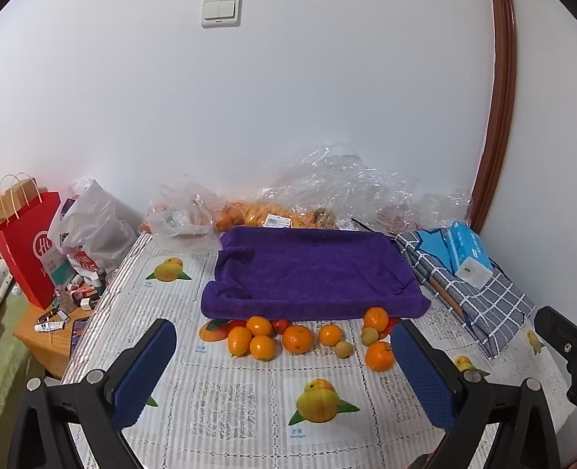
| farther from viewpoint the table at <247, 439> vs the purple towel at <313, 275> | purple towel |
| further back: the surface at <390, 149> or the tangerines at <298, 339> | surface at <390, 149> |
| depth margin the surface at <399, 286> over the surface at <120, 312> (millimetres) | 99 |
